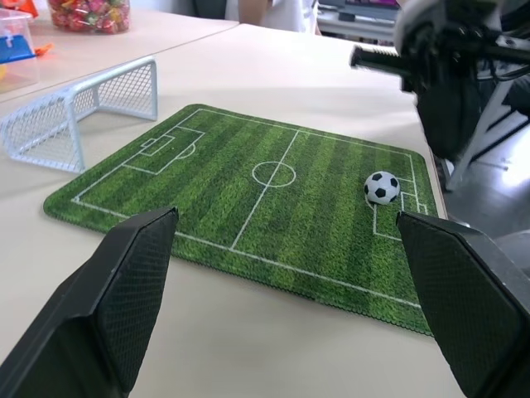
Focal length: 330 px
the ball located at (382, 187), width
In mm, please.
24mm
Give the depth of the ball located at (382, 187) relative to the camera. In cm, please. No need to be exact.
22cm
